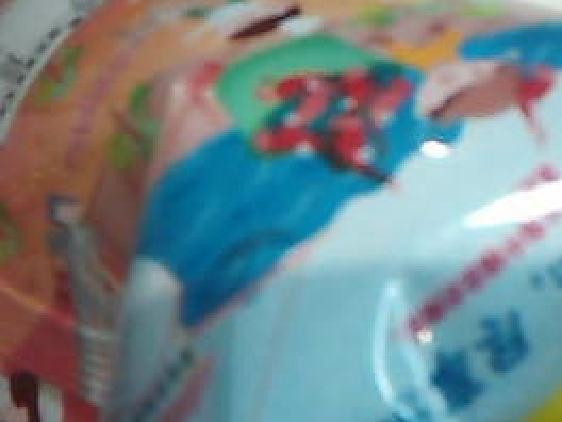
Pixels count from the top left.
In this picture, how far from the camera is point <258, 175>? 2.7 in.
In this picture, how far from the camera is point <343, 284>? 2.5 in.
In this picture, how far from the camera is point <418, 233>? 2.4 in.
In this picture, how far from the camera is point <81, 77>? 3.8 in.
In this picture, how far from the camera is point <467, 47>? 2.8 in.
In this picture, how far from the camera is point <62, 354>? 4.0 in.
